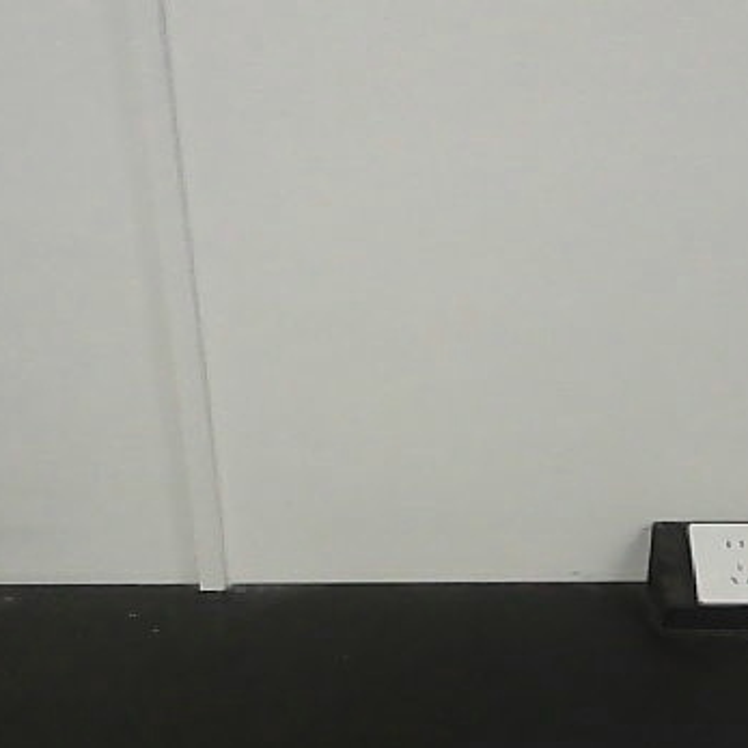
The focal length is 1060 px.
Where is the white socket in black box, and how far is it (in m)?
(701, 574), 0.988 m
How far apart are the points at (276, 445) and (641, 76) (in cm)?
45.7
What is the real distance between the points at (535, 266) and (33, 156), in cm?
43.9
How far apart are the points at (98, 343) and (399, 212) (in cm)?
30.1
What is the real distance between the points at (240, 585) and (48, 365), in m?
0.274
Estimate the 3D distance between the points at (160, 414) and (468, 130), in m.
0.382
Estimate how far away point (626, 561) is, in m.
1.059
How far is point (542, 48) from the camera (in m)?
0.865
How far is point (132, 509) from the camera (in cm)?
103.4
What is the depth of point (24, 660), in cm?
95.5
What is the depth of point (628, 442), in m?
1.007
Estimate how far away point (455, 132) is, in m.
0.888
